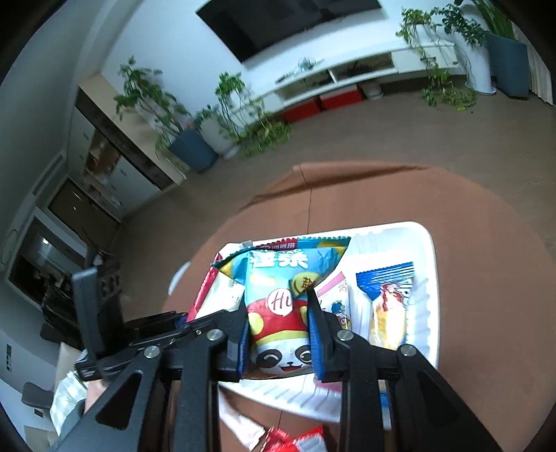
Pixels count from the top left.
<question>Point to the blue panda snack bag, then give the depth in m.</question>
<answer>(280, 303), 0.10 metres</answer>
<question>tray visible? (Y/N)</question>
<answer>Y</answer>
